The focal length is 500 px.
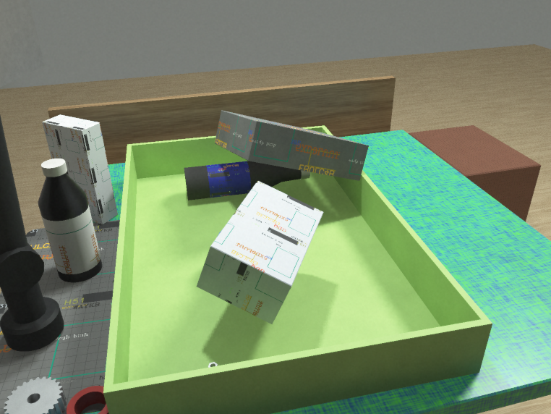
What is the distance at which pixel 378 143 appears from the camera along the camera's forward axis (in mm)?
1144

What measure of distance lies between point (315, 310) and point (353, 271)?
103 millimetres

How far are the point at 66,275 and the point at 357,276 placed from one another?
417 mm

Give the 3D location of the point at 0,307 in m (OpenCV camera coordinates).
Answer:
(-0.373, 0.137, 0.677)

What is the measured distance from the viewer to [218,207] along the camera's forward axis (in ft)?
2.947

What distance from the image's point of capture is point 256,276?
1.812ft

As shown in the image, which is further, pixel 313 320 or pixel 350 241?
pixel 350 241

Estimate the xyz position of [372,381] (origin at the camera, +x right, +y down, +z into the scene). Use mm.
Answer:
(104, 187, 539)

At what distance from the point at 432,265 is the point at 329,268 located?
159mm

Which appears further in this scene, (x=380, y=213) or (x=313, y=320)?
(x=380, y=213)

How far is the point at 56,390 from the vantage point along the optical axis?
1.748 feet

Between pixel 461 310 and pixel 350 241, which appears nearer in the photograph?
pixel 461 310

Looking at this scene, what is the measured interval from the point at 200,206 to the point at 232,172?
0.084 meters

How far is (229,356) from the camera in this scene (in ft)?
1.950

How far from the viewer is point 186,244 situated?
2.620ft

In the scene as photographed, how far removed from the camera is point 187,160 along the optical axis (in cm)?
100.5

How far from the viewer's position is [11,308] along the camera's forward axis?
0.589 meters
